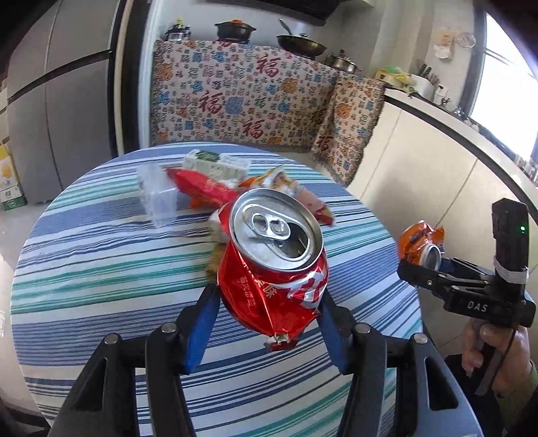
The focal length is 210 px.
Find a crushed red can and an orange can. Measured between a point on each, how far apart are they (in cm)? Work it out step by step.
Crushed red can: pixel (273, 269), depth ≈ 9.9 cm
Orange can: pixel (421, 241), depth ≈ 19.3 cm
Gap across the image ≈ 18.0 cm
Depth gap = 19.3 - 9.9 = 9.4 cm
Total distance = √(gap across the image² + depth gap²) = √(18.0² + 9.4²) = 20.3 cm
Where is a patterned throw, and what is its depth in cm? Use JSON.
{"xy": [273, 99], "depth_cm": 91.3}
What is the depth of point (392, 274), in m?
0.293
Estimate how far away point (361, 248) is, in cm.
32.8
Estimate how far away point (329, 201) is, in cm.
41.5
